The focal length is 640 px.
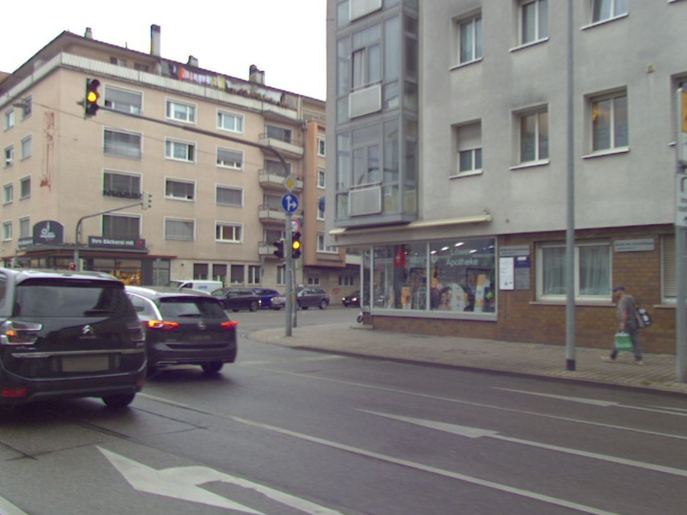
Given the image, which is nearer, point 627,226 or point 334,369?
point 334,369

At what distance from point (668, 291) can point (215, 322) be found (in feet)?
33.1

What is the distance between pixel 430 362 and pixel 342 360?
192cm

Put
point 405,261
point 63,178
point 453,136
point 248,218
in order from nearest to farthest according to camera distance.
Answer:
point 453,136 < point 405,261 < point 63,178 < point 248,218

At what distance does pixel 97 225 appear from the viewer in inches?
1633

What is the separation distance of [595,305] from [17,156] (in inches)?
1717

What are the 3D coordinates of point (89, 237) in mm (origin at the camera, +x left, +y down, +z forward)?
(16664, -1277, 41080)

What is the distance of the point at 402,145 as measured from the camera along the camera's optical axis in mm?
18405

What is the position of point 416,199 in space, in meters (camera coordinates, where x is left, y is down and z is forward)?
(-2.12, -1.65, 18.95)

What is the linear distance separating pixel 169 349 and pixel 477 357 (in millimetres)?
7331

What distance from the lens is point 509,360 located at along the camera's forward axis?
13.3m

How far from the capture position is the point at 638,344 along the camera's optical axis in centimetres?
1262

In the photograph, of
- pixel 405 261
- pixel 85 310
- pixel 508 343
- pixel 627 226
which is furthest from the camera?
pixel 405 261

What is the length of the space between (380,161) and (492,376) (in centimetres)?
858

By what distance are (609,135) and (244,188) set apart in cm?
3753

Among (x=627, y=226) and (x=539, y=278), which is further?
(x=539, y=278)

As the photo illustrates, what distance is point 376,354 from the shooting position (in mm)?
14661

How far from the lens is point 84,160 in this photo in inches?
1615

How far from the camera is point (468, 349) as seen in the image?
15561 millimetres

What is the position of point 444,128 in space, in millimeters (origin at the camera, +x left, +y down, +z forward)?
(-2804, -3488, 18071)

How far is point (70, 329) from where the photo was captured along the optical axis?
642 centimetres

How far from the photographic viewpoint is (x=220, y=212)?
158ft

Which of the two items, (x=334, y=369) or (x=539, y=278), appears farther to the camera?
(x=539, y=278)
